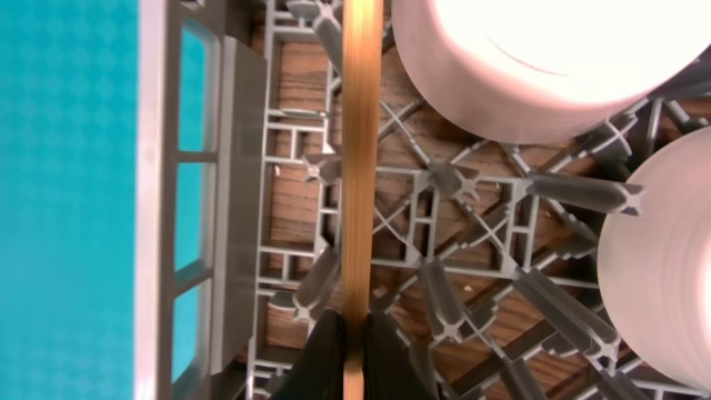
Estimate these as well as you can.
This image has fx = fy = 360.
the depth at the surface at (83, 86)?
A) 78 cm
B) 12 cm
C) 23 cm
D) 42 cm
C
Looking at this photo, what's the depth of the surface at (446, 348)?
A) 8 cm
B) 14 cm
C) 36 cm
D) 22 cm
D
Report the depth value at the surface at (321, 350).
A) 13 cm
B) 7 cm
B
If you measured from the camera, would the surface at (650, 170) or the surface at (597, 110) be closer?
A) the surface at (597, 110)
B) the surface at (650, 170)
A
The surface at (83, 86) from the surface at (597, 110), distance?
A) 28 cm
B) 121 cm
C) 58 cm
A
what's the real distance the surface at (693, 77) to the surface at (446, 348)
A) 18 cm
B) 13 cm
A
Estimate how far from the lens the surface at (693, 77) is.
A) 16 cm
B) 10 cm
A
